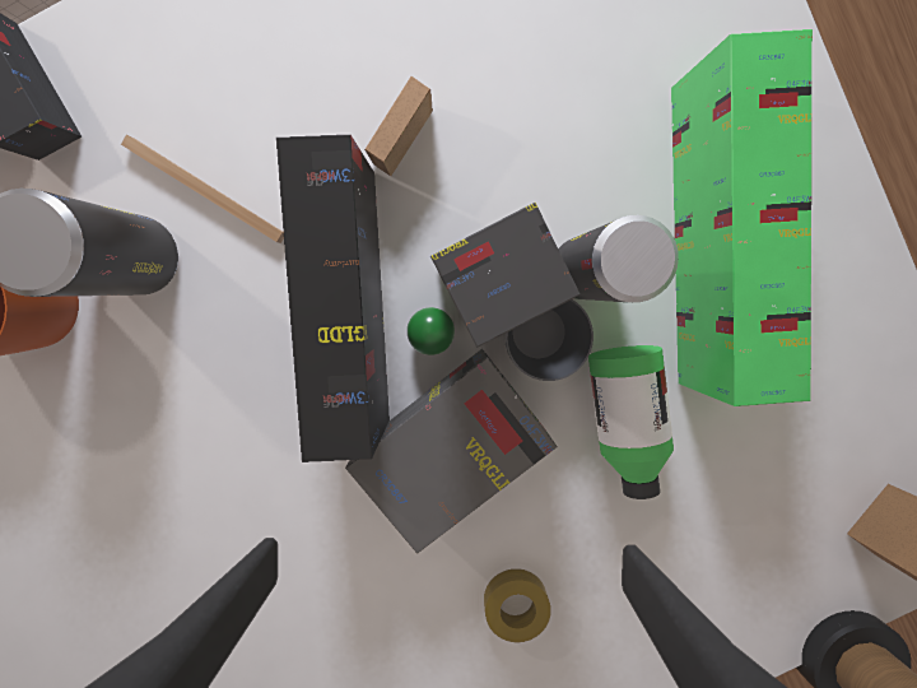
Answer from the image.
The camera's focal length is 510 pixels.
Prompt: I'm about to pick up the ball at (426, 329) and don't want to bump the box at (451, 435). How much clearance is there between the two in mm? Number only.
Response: 20

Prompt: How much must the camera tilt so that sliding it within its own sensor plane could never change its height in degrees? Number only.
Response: 6

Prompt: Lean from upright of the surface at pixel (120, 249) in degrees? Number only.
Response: 0

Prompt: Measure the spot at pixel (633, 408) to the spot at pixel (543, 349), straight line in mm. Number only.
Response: 91

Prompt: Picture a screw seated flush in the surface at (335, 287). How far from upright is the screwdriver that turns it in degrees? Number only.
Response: 0

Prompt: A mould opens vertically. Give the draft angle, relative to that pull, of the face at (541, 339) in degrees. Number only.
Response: 90

